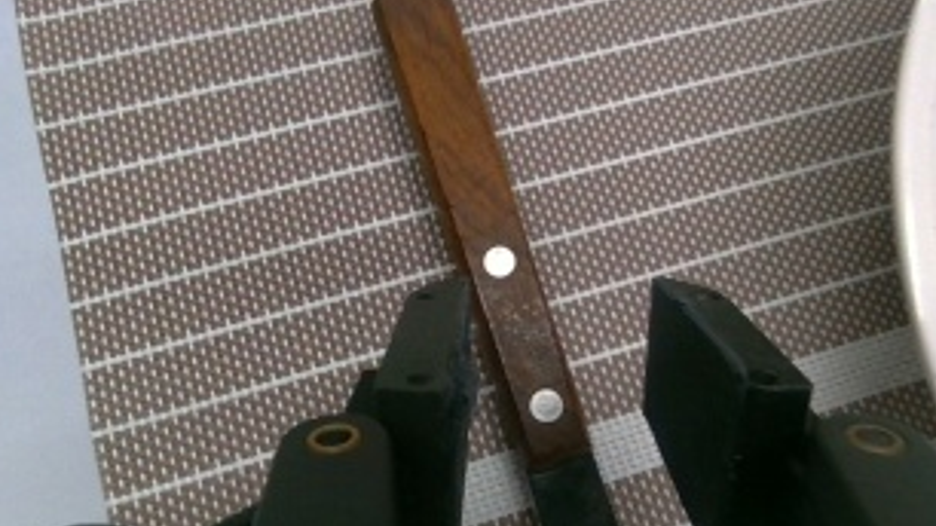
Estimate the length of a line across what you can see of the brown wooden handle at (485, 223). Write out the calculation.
True size ≈ 1.4 cm
Opposite edges: (447, 236), (517, 214)
Size in the image = √((517 - 447)² + (236 - 214)²) = 73 px
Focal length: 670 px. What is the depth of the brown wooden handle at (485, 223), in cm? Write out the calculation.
Depth = focal length · true size / size in the image = 670 · 1.4 / 73 = 12.8 cm
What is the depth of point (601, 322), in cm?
13.2
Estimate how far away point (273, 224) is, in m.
0.134
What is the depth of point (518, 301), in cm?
12.2
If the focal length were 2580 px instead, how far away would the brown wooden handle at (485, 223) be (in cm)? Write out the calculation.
Depth = focal length · true size / size in the image = 2580 · 1.4 / 73 = 49.5 cm
